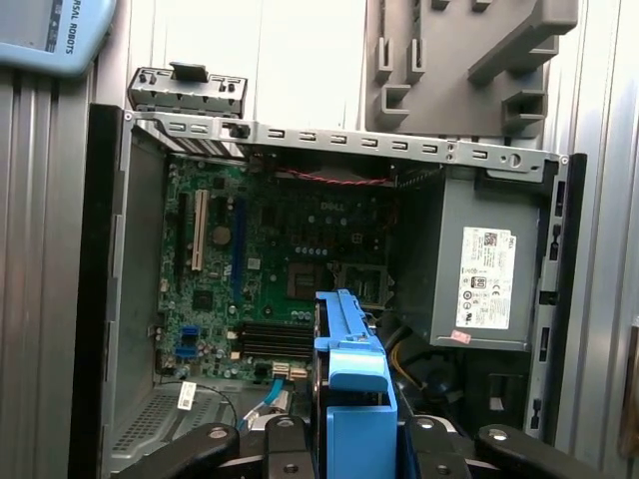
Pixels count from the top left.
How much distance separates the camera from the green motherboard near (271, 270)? 43.2 centimetres
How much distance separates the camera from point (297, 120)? 44.4 centimetres
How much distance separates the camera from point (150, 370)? 42.4 centimetres
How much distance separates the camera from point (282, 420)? 11.1 centimetres
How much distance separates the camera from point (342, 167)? 29.1 centimetres
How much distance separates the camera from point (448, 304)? 30.3 centimetres
